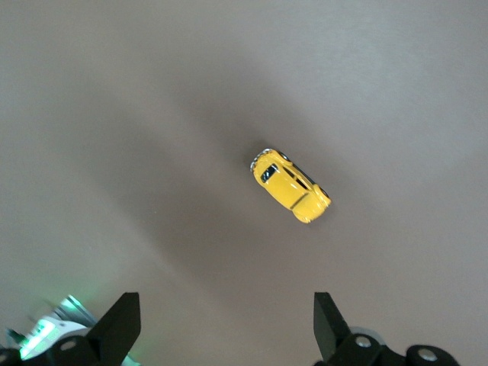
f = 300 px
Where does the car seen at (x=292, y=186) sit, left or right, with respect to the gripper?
To reach the car seen at (x=292, y=186), the hand has to go right.

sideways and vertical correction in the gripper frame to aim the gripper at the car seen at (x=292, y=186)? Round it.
The in-plane displacement from the gripper axis to the car seen at (x=292, y=186) amounts to 0.06 meters to the right and 0.05 meters up.

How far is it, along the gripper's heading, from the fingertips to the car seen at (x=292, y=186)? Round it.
In the gripper's forward direction, the gap from the tips to the car seen at (x=292, y=186) measures 0.19 meters.

